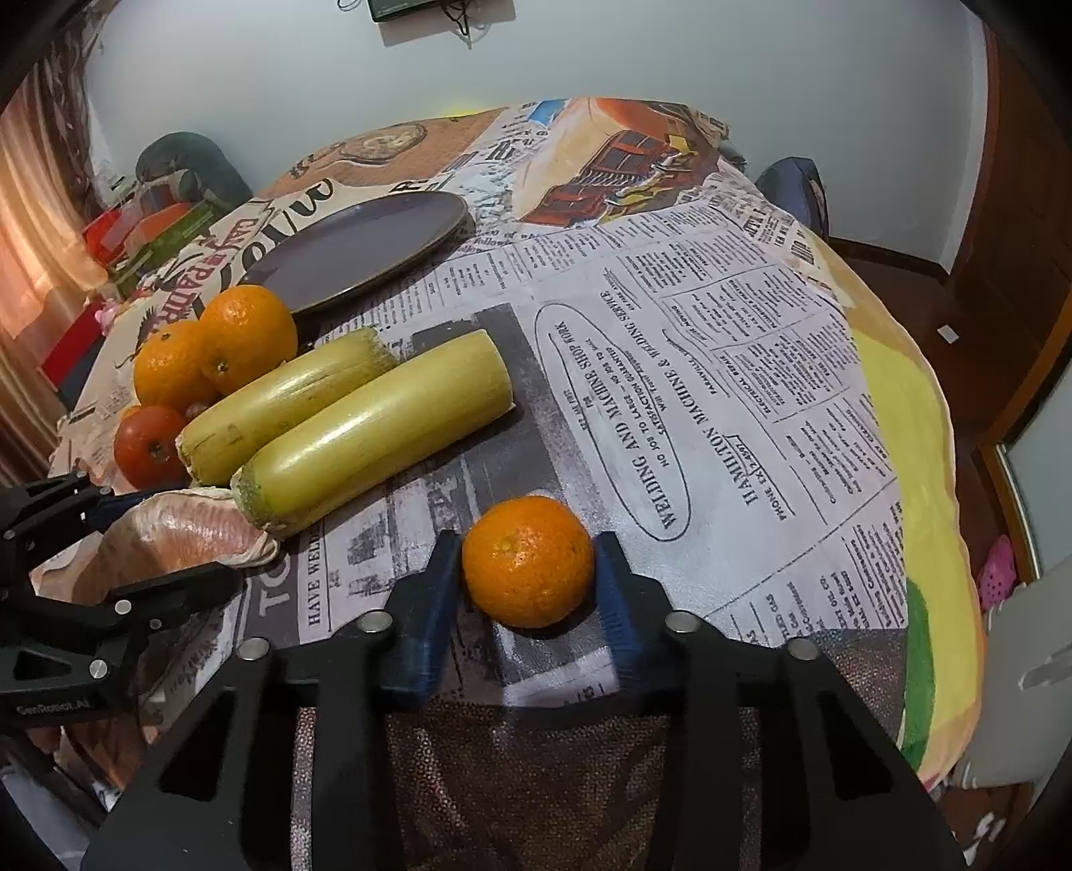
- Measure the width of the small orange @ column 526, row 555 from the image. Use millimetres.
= 35
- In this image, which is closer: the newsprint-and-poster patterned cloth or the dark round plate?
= newsprint-and-poster patterned cloth
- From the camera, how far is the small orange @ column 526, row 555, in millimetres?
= 101
